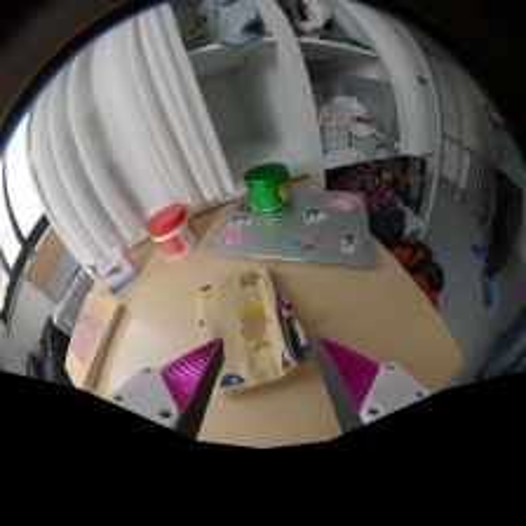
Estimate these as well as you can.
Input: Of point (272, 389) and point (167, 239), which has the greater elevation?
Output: point (167, 239)
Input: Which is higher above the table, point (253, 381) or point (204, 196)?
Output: point (204, 196)
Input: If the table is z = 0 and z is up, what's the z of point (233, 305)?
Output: approx. 1.6 centimeters
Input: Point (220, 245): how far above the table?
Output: approx. 1.5 centimeters
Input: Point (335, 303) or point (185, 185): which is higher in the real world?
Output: point (185, 185)
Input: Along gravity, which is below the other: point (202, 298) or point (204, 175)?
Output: point (202, 298)
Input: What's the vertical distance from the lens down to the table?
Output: approx. 25.8 centimeters
